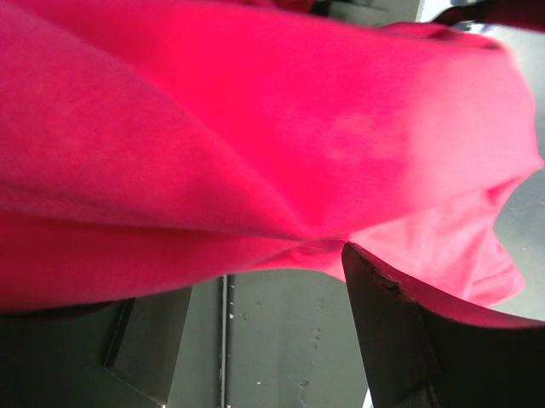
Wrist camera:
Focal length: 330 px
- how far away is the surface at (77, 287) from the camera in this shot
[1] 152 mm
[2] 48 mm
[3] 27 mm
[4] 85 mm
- [4]
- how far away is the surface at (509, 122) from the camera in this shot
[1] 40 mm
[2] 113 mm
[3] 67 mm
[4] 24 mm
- [2]
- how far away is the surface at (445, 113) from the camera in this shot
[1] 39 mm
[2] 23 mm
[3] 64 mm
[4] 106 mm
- [4]
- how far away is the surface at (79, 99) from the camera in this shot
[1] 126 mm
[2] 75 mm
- [2]
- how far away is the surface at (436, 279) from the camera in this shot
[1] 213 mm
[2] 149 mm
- [1]
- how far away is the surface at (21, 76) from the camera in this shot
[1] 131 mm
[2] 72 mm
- [2]
